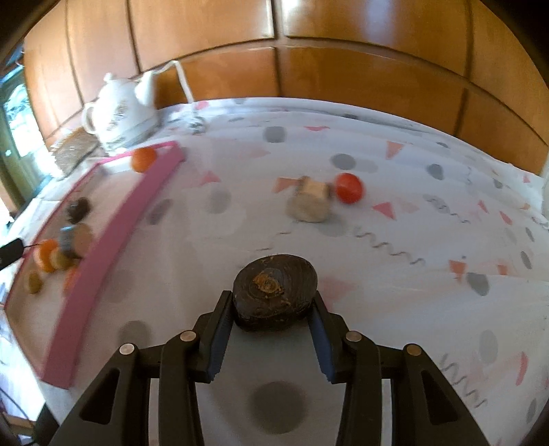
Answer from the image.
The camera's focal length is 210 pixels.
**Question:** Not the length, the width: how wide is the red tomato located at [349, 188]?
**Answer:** 31 mm

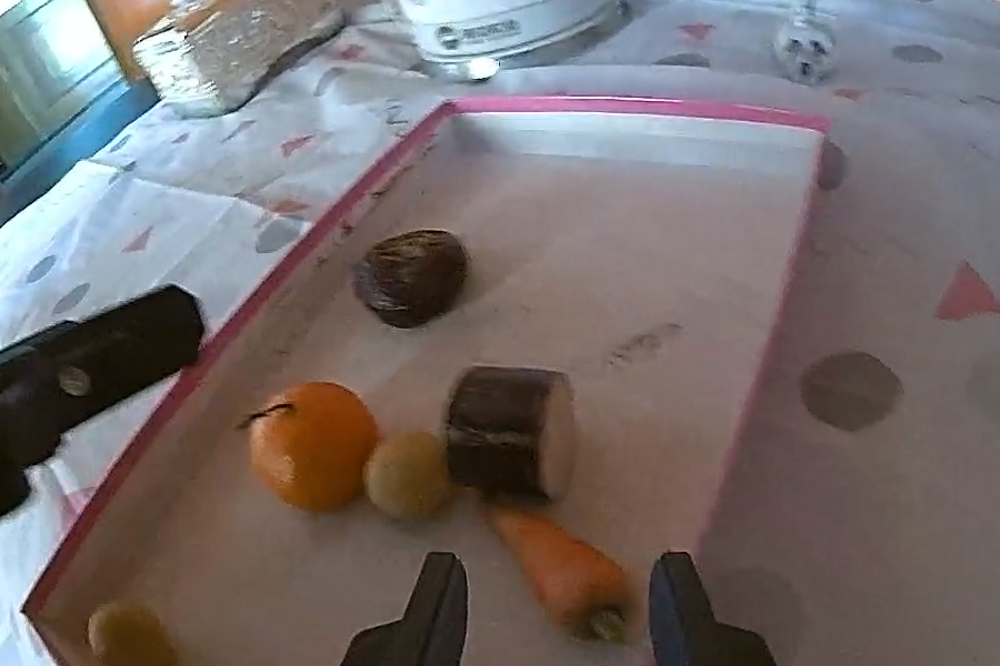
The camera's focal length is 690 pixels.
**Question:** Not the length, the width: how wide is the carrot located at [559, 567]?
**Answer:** 19 mm

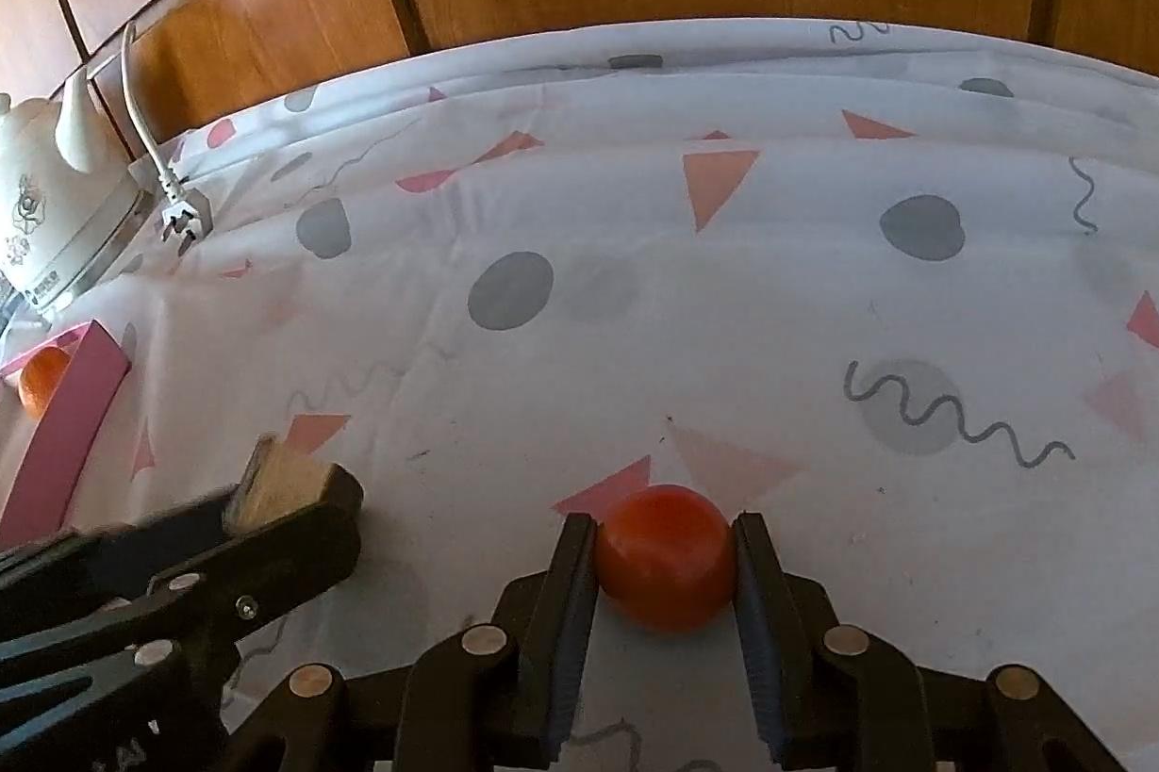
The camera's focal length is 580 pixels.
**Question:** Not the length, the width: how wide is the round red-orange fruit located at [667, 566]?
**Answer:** 28 mm

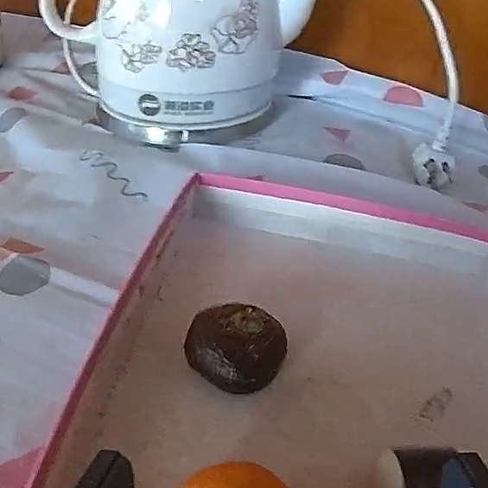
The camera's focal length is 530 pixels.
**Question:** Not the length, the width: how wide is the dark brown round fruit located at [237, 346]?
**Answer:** 41 mm

